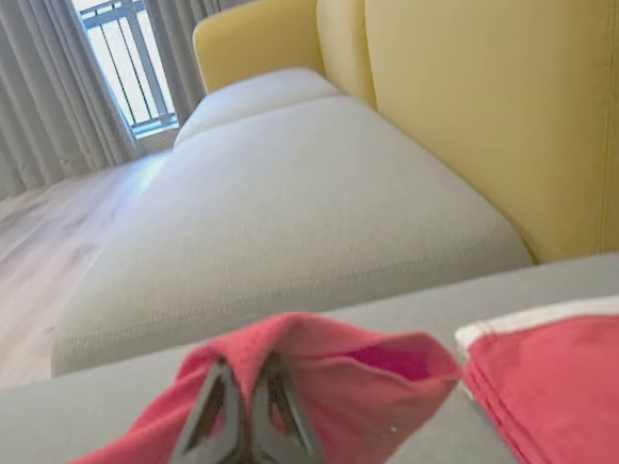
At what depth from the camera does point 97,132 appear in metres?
3.588

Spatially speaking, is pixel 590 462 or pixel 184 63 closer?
pixel 590 462

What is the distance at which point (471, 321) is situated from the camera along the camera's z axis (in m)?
0.349

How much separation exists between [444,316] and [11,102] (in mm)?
3852

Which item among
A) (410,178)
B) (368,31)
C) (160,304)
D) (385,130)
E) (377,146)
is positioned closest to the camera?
(160,304)

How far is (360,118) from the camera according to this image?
43.92 inches

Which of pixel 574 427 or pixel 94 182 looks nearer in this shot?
pixel 574 427

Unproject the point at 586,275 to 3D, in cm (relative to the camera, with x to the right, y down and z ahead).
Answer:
(19.8, 3.3, 40.1)

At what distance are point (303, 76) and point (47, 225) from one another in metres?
1.424

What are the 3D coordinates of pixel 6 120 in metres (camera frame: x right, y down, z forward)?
(-2.051, -0.769, 3.493)

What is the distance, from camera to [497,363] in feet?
0.851

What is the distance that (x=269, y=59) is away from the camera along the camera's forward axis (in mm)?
2639

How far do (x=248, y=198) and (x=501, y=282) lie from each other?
1.361 feet

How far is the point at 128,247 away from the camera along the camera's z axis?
0.705 m

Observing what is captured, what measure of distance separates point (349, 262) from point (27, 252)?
6.691 ft

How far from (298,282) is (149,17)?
10.932 feet

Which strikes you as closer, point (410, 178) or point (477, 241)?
point (477, 241)

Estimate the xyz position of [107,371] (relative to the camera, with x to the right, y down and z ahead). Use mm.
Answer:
(-160, 109, 387)

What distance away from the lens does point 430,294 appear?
416 mm

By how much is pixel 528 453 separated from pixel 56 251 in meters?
2.150

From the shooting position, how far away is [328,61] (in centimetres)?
227.2

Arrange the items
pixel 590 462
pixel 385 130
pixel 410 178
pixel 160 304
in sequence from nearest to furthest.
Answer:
pixel 590 462 → pixel 160 304 → pixel 410 178 → pixel 385 130

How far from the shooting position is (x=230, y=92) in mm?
2222
